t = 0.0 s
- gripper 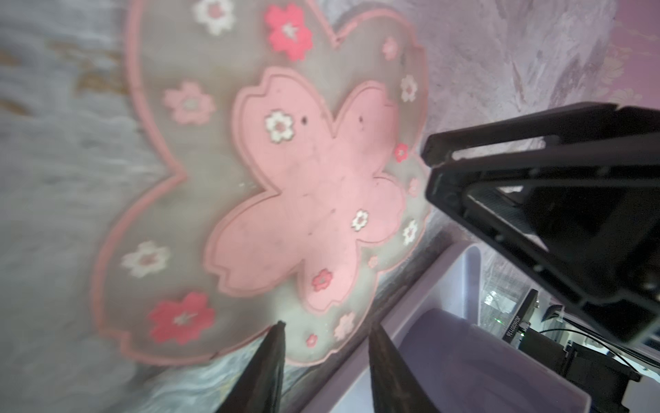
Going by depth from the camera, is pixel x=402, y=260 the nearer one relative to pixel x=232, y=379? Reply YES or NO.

NO

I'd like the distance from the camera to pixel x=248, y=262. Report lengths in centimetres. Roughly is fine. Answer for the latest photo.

Estimated at 9 cm.

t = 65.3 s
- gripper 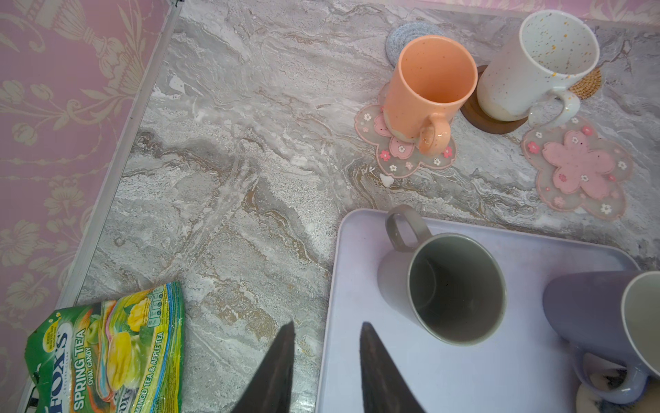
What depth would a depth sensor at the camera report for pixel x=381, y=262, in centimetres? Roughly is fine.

Roughly 29 cm from the viewpoint.

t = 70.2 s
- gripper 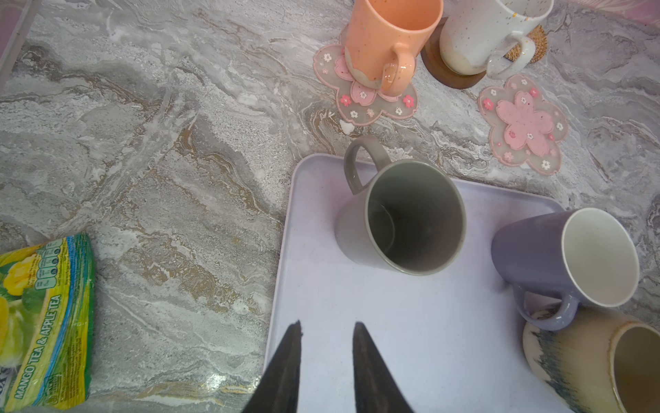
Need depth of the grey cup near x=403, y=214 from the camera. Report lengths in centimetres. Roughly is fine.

26 cm, roughly.

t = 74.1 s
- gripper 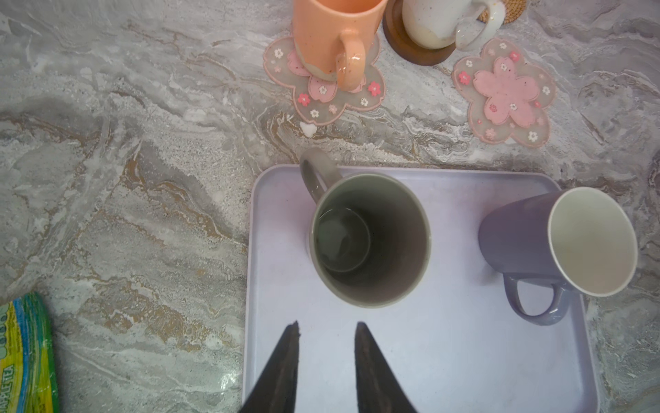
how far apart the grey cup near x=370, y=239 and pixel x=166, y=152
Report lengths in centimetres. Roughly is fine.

Best guess: 24 cm.

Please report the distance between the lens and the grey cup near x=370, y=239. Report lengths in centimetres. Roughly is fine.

I'd say 25 cm.

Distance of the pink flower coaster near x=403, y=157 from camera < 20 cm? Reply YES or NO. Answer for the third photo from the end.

NO

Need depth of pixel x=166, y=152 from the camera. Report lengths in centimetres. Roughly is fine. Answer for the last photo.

Estimated at 25 cm.

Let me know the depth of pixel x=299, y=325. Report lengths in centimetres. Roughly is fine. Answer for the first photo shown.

Around 11 cm.

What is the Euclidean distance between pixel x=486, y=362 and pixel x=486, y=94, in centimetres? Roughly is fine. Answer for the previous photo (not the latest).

Somewhere around 34 cm.

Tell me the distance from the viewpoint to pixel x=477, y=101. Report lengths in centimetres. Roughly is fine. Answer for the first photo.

Roughly 16 cm.

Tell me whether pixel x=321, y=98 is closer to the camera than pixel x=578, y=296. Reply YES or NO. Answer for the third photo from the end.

NO

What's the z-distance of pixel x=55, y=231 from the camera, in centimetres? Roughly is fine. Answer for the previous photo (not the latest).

Estimated at 23 cm.

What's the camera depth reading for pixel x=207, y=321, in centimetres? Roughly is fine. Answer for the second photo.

29 cm or so.

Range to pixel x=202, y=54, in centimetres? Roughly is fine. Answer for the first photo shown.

6 cm or so.

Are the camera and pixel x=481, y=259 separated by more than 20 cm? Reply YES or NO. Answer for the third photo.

YES

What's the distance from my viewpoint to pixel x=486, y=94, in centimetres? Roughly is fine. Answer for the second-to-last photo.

It's roughly 35 cm from the lens.

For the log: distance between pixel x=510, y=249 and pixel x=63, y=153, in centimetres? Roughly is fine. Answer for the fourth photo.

Just about 47 cm.

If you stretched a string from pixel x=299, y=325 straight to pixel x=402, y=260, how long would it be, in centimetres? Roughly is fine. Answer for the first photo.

Around 8 cm.

